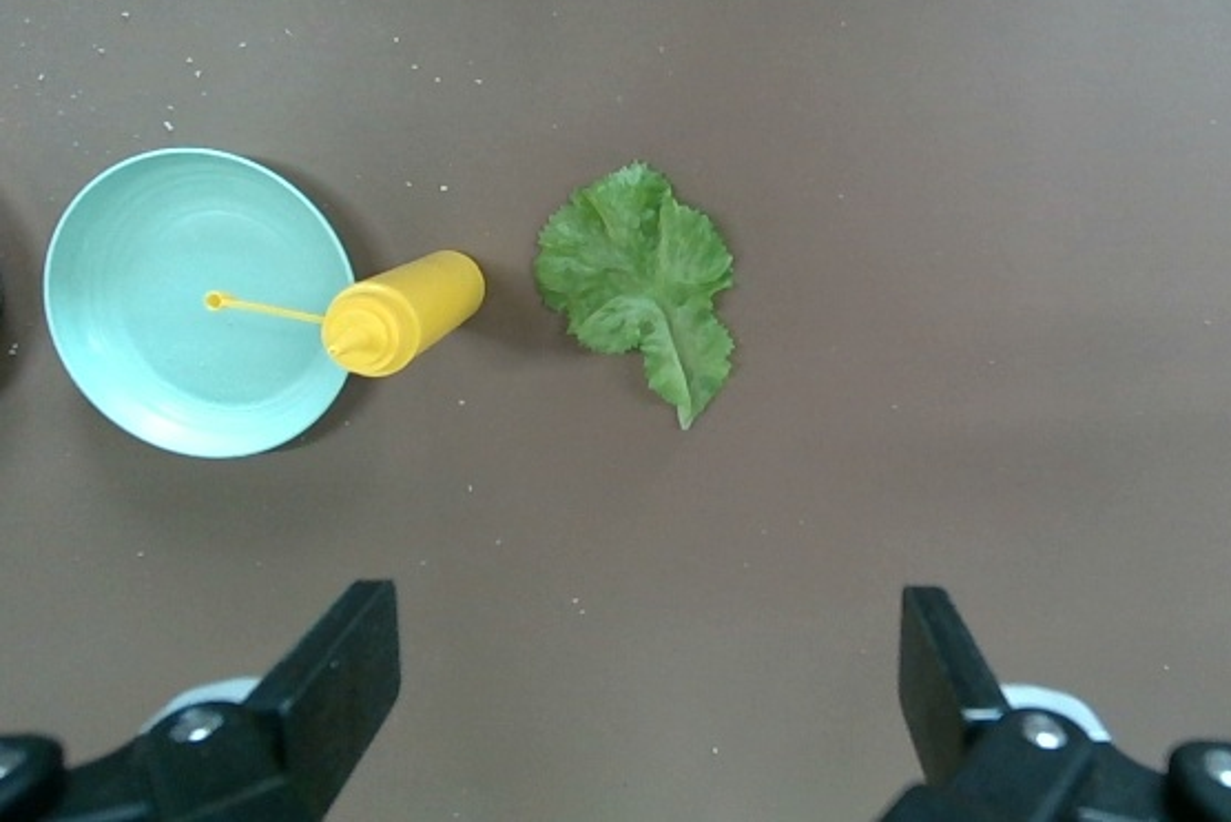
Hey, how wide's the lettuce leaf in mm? 146 mm
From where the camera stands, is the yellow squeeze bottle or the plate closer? The yellow squeeze bottle
